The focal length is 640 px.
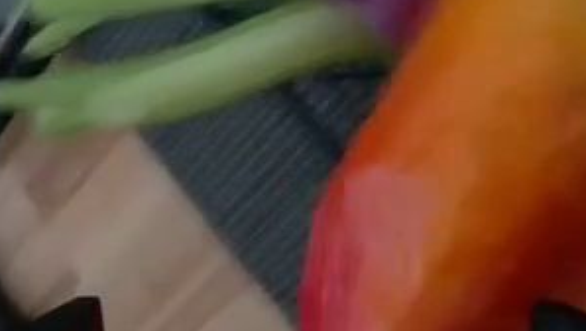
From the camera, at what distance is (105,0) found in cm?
19.7

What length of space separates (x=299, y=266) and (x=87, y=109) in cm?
16.9

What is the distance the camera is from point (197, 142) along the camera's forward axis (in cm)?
34.3

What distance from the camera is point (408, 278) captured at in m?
0.118

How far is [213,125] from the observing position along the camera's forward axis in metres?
0.338

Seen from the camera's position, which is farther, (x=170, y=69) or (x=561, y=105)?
(x=170, y=69)

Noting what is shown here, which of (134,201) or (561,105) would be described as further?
(134,201)

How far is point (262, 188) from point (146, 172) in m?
0.073

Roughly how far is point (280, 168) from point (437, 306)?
21.2 cm

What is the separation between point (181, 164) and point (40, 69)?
0.108 meters

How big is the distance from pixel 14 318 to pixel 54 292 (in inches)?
1.40

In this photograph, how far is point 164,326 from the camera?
359mm

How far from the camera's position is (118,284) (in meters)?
0.370

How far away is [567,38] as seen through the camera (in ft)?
0.380

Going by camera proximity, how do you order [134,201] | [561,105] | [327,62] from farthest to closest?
1. [134,201]
2. [327,62]
3. [561,105]

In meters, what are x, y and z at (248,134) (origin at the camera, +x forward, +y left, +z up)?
(0.331, 0.023, 0.015)

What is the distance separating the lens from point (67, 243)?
0.383m

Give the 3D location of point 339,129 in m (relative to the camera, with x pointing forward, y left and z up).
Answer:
(0.312, -0.022, 0.017)

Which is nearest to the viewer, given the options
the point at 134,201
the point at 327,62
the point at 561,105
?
the point at 561,105

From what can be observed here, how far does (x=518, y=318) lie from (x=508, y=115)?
0.038 metres

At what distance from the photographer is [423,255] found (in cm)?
11.7

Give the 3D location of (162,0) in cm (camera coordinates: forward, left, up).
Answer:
(19.6, 4.0, 4.9)

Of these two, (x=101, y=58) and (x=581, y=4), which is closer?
(x=581, y=4)
